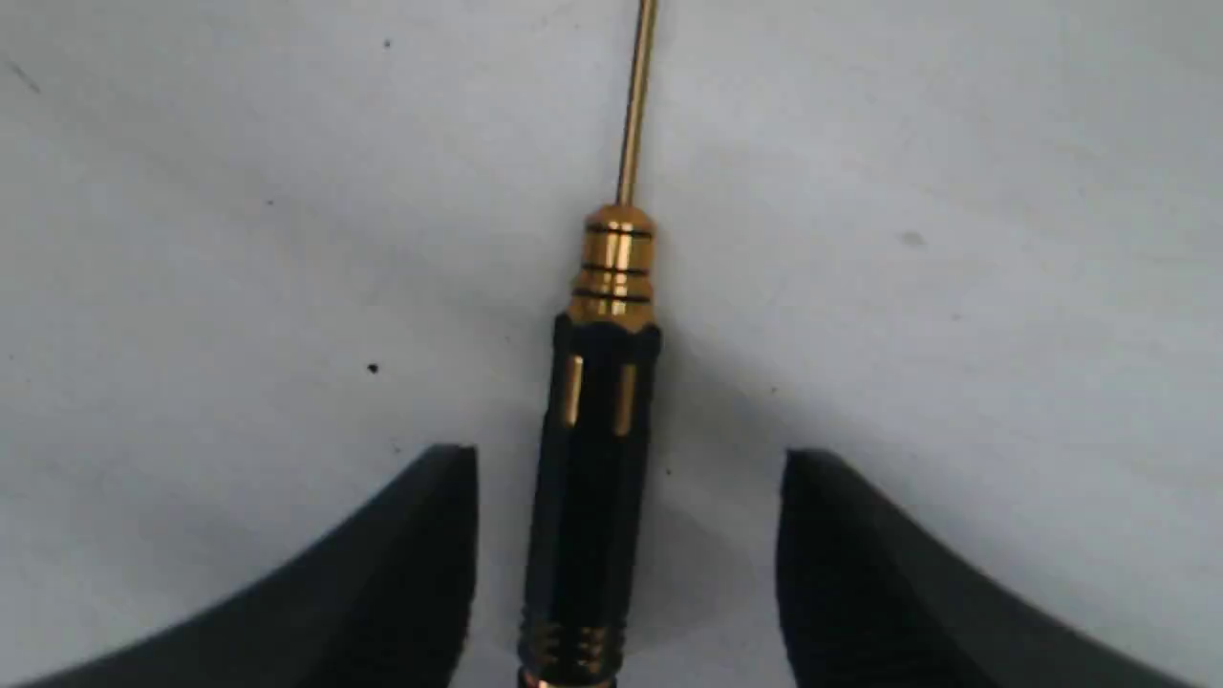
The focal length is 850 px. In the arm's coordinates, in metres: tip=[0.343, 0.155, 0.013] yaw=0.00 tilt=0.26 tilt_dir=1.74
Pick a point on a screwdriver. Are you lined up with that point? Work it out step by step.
Screwdriver: pixel (594, 449)
Going straight down, the gripper lands at: (632, 469)
Offset right in the picture ≈ -0.006 m
Offset up in the picture ≈ 0.003 m
Picture right, in the arm's axes = (cos(yaw), sin(yaw)) = (cos(0.00), sin(0.00)) = (1.000, 0.000)
Picture up, in the arm's axes = (-sin(yaw), cos(yaw)) = (0.000, 1.000)
Move = offset right × picture right + offset up × picture up = -0.006 × (1.000, 0.000) + 0.003 × (0.000, 1.000) = (-0.006, 0.003) m
Goal = tip + move = (0.343, 0.155) + (-0.006, 0.003) = (0.337, 0.158) m
Distance to move = √((-0.006)² + 0.003²) = 0.007 m
Lined up (within 0.02 m)? 0.007 < 0.02, so yes
